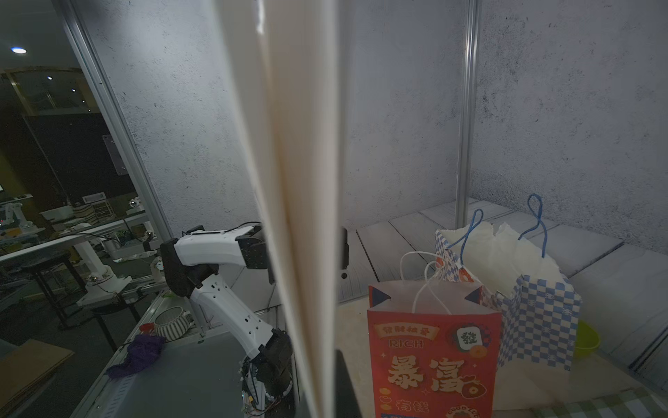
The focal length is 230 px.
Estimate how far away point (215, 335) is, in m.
0.751
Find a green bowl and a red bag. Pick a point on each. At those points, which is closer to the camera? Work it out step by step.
Green bowl: pixel (588, 340), depth ≈ 52.0 cm
Red bag: pixel (435, 350), depth ≈ 39.3 cm
Compare the depths: 39.3 < 52.0
Closer to the camera: red bag
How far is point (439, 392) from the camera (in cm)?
41.6
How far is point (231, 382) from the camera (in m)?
0.600
